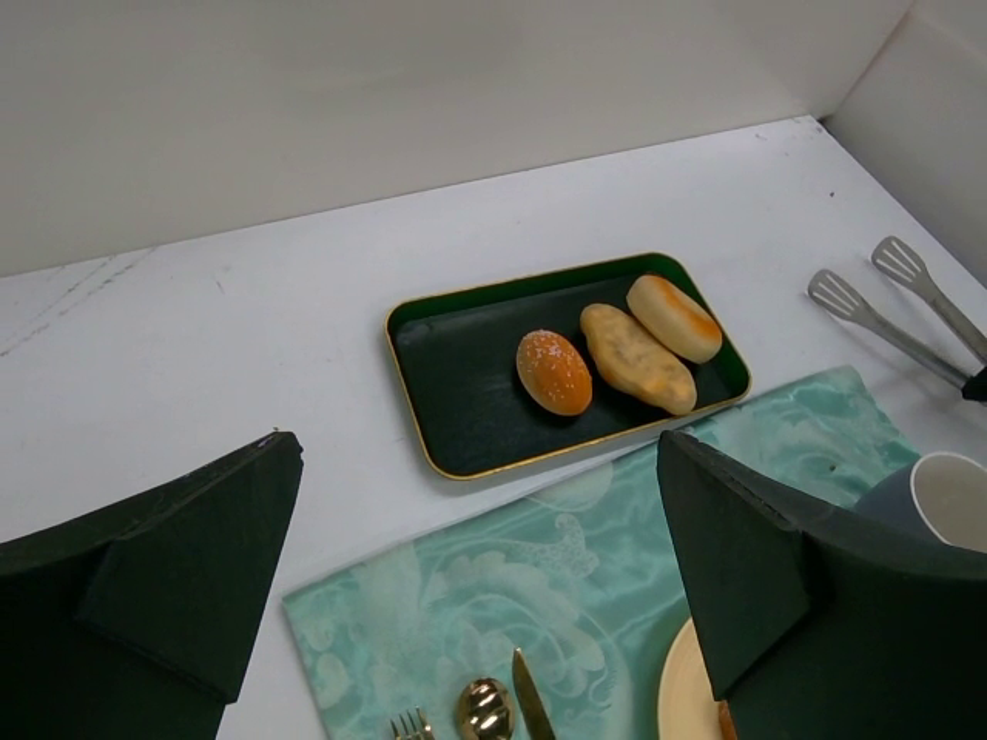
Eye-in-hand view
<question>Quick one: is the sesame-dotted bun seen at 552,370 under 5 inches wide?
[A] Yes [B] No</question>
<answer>[A] Yes</answer>
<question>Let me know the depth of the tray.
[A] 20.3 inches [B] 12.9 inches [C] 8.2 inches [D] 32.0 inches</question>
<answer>[A] 20.3 inches</answer>
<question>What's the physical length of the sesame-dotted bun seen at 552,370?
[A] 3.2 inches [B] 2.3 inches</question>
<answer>[A] 3.2 inches</answer>
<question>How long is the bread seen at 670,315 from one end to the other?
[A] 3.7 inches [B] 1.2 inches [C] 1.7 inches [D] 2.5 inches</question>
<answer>[A] 3.7 inches</answer>
